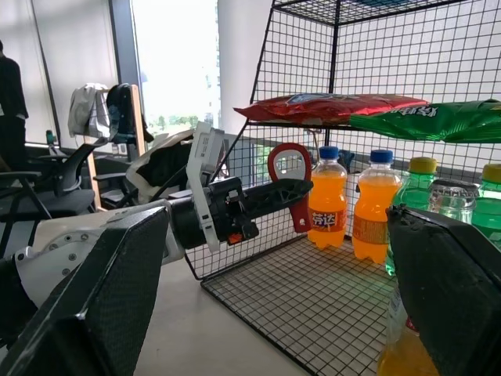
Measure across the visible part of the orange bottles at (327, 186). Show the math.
Real size ≈ 15.5 cm
Opposite edges: (326, 248), (328, 147)
Size in the image = sqrt((328 - 326)^2 + (248 - 147)^2) = 101 px
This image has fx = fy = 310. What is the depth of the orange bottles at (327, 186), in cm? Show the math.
Depth = focal length * real size / size in the image = 310 * 15.5 / 101 = 47.6 cm
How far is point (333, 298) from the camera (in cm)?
36.6
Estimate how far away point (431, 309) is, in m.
0.074
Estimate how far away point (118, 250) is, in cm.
6.8
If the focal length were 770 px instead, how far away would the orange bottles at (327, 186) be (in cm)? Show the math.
Depth = focal length * real size / size in the image = 770 * 15.5 / 101 = 118.2 cm
